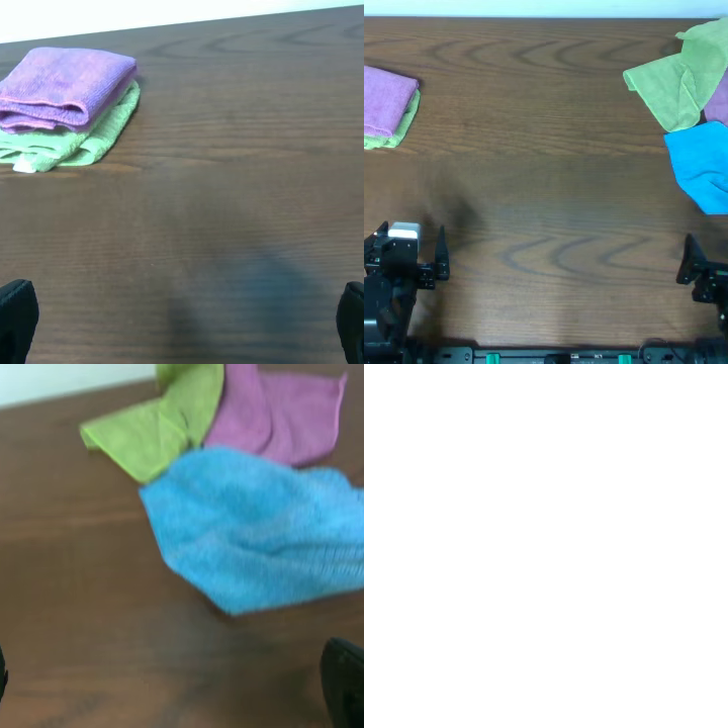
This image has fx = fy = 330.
1. What's the depth of the purple cloth near <282, 415> in this frame, in meters?
about 0.423 m
2. The surface at <166, 533> is further than the blue cloth near <291, 530> by how much, in meters?
about 0.048 m
3. Looking at this photo, would you say the surface at <263, 417> is nearer to the camera than the surface at <153, 624>? (Y/N)
N
